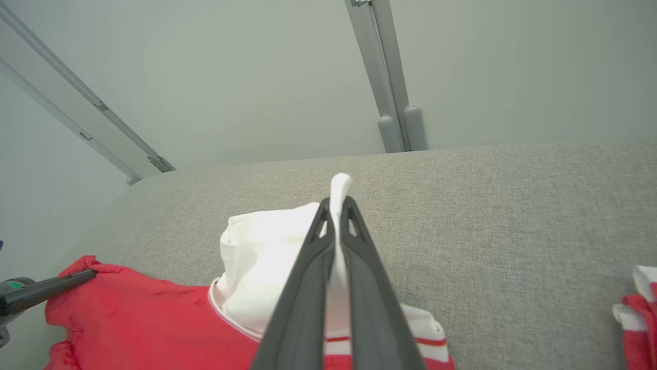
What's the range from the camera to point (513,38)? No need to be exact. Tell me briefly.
Its depth is about 40 centimetres.
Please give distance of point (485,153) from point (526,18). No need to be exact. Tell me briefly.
About 29 centimetres.
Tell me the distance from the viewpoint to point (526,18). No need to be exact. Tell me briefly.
I'd say 38 centimetres.
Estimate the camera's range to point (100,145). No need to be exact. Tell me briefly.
Looks like 87 centimetres.
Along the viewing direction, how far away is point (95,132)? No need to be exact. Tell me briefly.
About 86 centimetres.
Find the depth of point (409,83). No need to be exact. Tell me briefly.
Approximately 52 centimetres.
